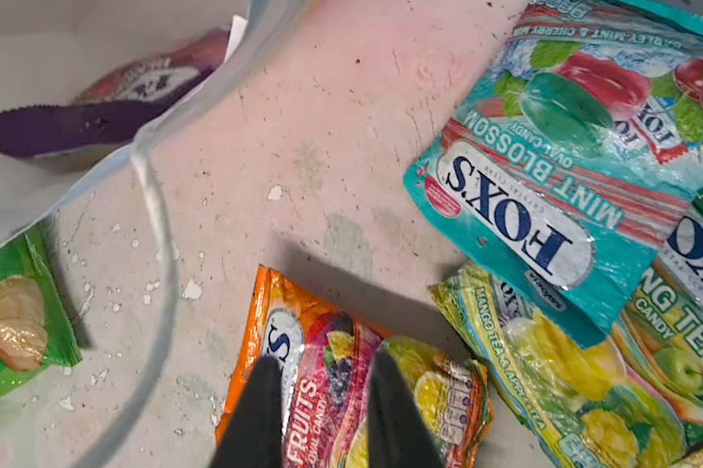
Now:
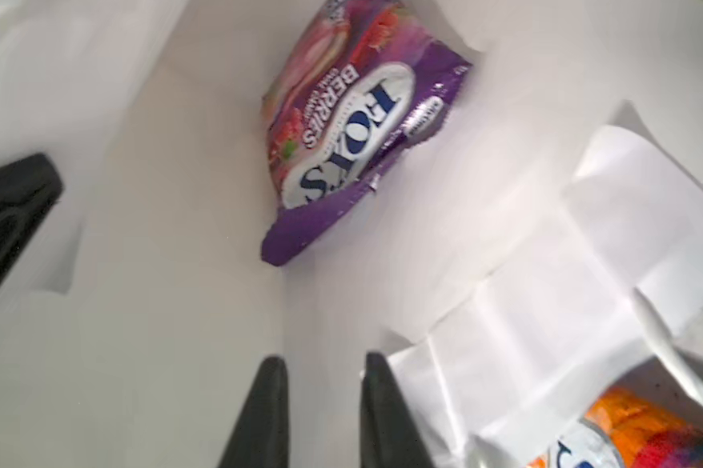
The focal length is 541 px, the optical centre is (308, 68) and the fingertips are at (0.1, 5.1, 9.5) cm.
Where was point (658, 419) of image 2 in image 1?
[324, 307]
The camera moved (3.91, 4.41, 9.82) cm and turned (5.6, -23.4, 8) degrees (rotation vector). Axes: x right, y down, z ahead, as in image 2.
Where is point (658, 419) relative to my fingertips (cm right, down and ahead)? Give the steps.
In image 1: (324, 307)
Lens distortion: small, but non-square pixels can throw off triangulation
Estimated depth ≈ 18.1 cm
Right of the camera ≈ 11.7 cm
Down from the camera ≈ 11.0 cm
From the fingertips = (right, down, depth) - fingertips = (11.7, 11.0, 18.1) - (0.1, 5.1, 9.5) = (11.6, 5.9, 8.6) cm
Between the fingers? no
